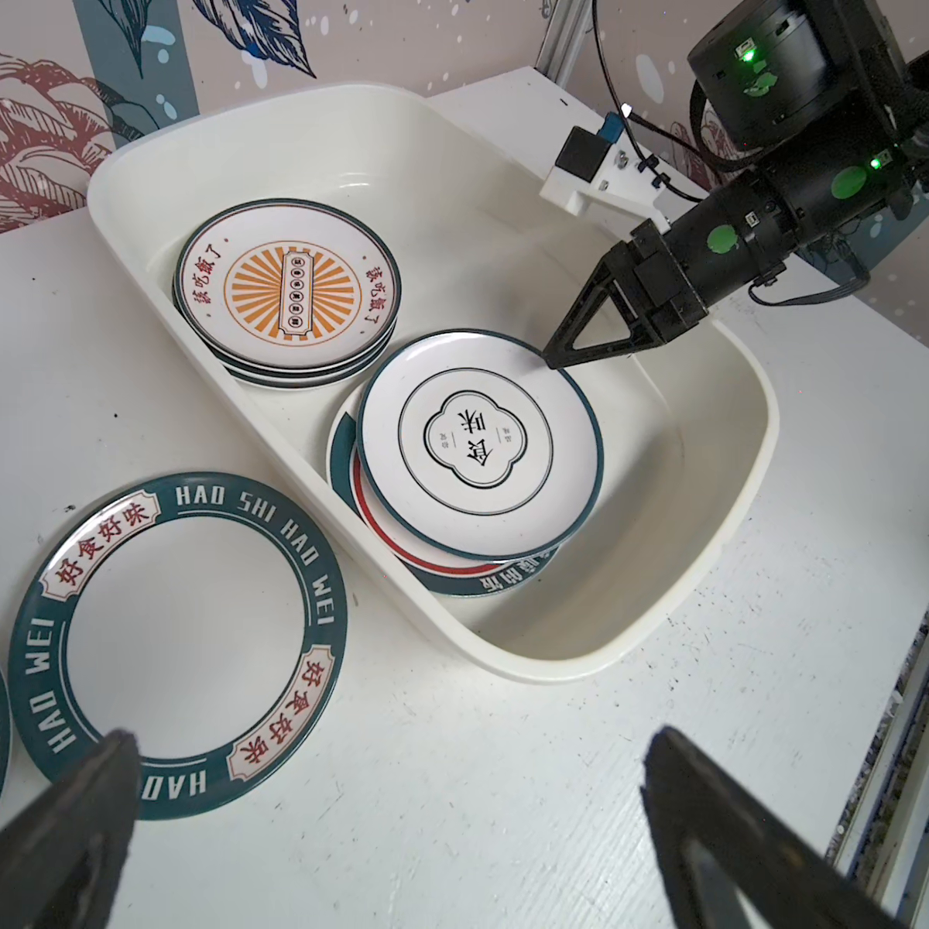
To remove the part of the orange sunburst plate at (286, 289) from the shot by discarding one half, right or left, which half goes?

left

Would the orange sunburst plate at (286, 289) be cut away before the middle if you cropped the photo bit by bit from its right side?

no

